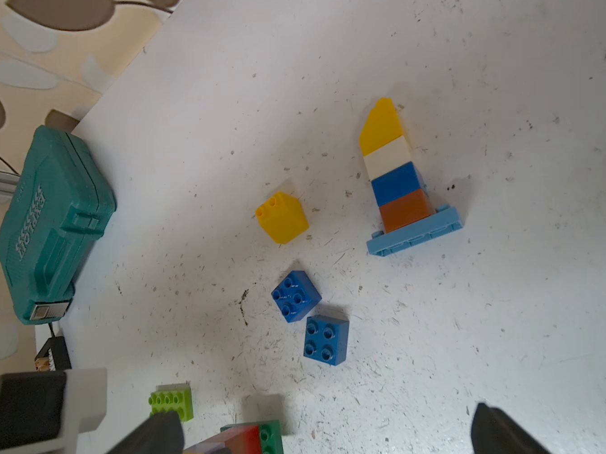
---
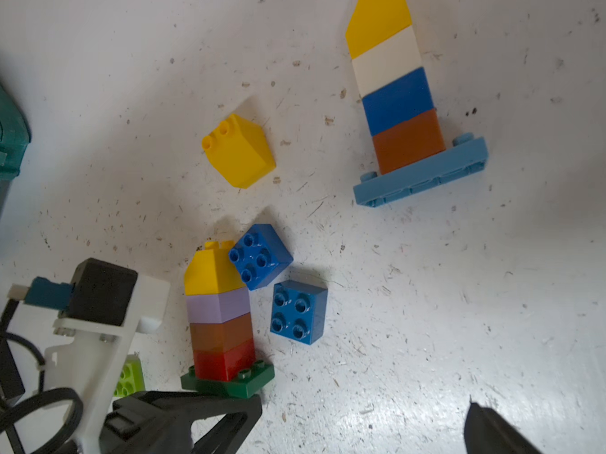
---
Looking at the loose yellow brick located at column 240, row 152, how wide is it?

0.041 metres

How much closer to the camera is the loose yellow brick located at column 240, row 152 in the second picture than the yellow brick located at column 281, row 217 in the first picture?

0.070 metres

